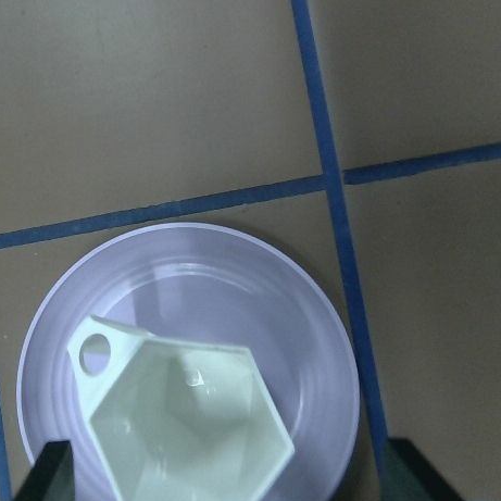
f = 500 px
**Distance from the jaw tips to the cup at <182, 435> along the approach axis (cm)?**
Around 14 cm

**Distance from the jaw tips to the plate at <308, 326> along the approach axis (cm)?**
Around 14 cm

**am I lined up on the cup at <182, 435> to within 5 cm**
Nope

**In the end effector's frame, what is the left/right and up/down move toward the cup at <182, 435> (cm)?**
Left 2 cm, then down 6 cm

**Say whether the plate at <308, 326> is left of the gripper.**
Nope

